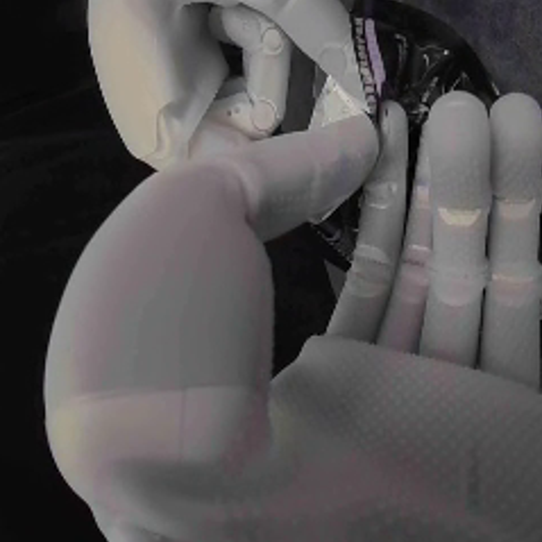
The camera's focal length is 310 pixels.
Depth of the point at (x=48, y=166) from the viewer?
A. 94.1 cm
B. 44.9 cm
A
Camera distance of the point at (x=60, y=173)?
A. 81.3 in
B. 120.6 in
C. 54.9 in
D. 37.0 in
D
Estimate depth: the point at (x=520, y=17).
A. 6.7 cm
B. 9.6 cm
A
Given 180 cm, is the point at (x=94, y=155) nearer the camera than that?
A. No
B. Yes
B
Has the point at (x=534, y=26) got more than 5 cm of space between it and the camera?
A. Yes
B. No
A
